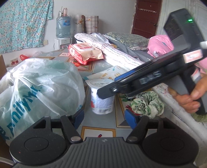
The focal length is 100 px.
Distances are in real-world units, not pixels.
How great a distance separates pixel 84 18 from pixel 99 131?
189.9 centimetres

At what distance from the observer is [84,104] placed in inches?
8.71

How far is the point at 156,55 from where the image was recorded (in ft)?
1.65

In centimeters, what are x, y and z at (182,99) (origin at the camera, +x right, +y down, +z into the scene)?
(13.7, 1.9, 12.8)

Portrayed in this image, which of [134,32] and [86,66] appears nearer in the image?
[86,66]

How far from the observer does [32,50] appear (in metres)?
1.23

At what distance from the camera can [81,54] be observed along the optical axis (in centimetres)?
36.9

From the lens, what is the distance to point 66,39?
1373 millimetres

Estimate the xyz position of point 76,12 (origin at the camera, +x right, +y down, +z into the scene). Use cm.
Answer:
(-50.8, -138.6, 130.6)

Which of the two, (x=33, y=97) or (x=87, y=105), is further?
(x=87, y=105)

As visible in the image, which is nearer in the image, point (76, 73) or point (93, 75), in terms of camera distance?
point (76, 73)

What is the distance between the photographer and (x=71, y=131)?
68 mm

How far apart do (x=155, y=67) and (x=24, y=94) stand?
17.9cm

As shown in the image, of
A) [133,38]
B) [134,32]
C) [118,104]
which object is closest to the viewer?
[118,104]

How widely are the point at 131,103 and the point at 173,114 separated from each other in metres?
0.14

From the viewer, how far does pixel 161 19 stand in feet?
5.45

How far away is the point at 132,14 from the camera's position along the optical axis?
210.3cm

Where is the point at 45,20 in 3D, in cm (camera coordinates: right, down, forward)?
(-99.4, -112.6, 107.5)

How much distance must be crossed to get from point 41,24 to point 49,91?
1.72 m

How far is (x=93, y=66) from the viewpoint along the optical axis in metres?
0.39

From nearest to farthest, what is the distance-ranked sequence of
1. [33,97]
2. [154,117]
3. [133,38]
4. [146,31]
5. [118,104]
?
[33,97] < [154,117] < [118,104] < [133,38] < [146,31]

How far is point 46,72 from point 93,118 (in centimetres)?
13.1
